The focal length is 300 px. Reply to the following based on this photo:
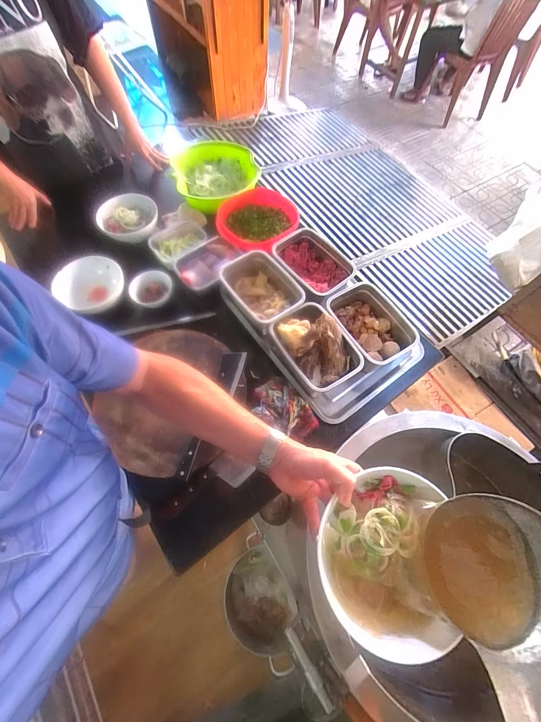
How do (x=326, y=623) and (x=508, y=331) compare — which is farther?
(x=508, y=331)

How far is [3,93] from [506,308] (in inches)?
71.40

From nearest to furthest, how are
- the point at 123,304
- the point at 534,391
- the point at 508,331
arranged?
the point at 123,304, the point at 534,391, the point at 508,331

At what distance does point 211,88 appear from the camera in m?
1.97

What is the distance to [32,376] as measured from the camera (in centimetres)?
23.8

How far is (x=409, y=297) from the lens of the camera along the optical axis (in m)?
1.75

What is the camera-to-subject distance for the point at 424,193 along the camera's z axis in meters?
2.31

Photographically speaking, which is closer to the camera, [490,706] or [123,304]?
[490,706]

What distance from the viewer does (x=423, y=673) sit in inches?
20.94

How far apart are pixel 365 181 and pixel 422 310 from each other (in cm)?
117.7

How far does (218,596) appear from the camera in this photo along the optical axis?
1.09m

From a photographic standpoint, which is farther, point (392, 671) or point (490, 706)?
point (392, 671)

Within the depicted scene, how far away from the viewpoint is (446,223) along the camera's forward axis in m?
2.05

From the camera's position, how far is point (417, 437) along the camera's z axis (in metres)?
0.62

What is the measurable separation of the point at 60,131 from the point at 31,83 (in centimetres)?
11.0

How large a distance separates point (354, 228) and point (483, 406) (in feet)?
4.12

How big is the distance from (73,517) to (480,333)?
1881 mm

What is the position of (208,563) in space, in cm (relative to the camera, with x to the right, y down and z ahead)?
(-23.5, 76.6, 112.1)

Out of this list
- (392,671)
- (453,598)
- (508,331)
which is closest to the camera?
(453,598)

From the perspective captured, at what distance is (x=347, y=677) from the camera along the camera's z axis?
397 millimetres

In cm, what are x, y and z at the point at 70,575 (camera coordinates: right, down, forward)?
(-19.6, 21.0, 29.0)

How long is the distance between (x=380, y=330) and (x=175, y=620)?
4.061 feet

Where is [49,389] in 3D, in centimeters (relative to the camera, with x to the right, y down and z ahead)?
(-18.6, 2.4, 24.9)
